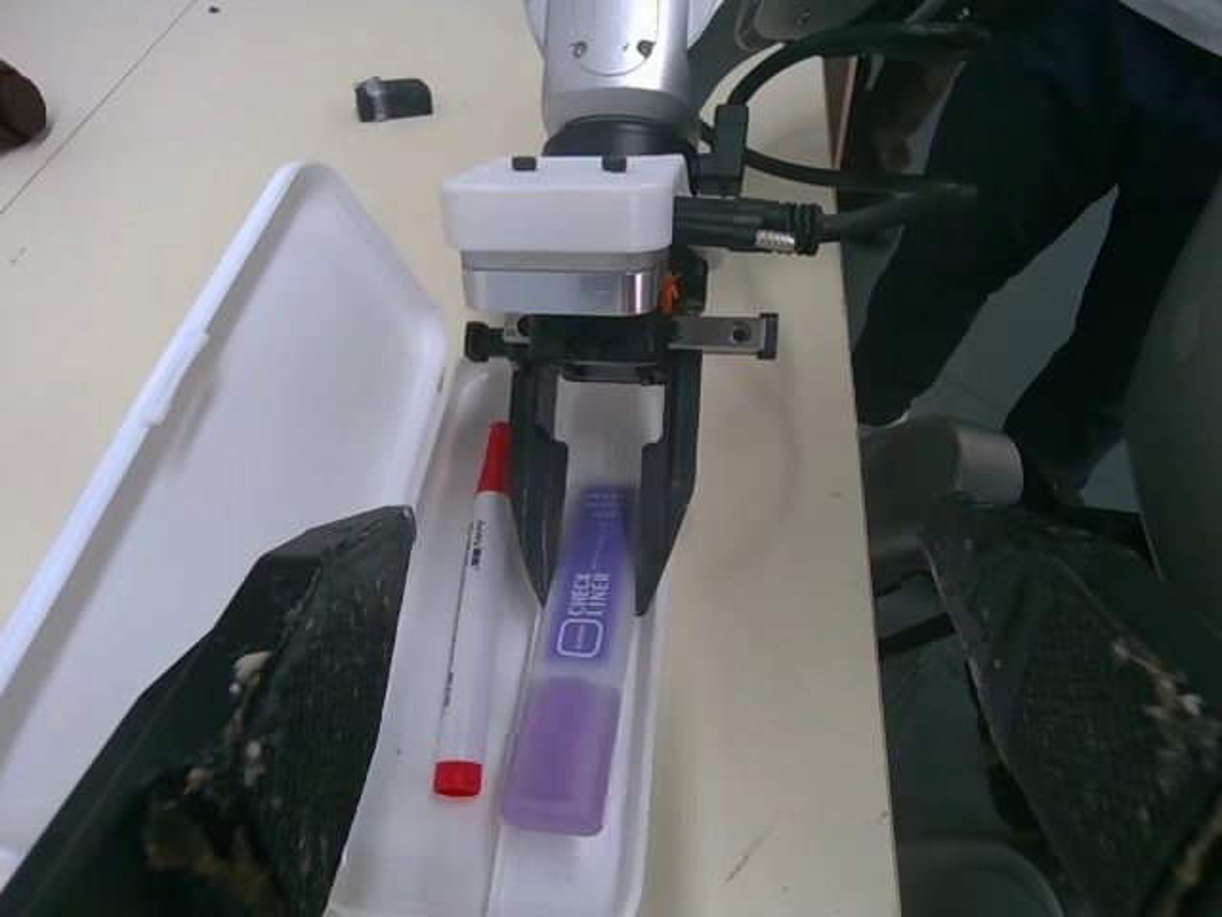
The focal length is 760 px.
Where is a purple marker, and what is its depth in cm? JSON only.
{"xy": [558, 778], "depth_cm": 20.0}
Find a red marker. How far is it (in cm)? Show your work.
Pixel: (472, 650)
Edges: (456, 795), (501, 423)
Size in the image = √((501 - 456)² + (795 - 423)²) = 375 px
Physical size ≈ 12.2 cm
Depth = focal length · physical size / size in the image = 760 · 12.2 / 375 = 24.7 cm
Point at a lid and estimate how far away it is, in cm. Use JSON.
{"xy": [287, 415], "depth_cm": 22.1}
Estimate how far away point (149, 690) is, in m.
0.06
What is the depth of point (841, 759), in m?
0.23
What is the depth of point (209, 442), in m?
0.19
